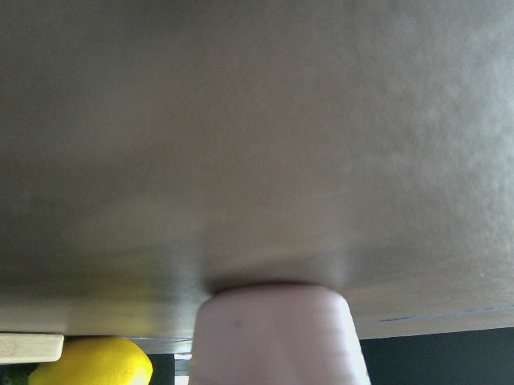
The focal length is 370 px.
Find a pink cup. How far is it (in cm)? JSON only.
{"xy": [270, 334], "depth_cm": 11.6}
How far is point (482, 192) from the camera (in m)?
0.06
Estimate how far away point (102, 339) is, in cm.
28.7
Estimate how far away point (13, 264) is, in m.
0.09
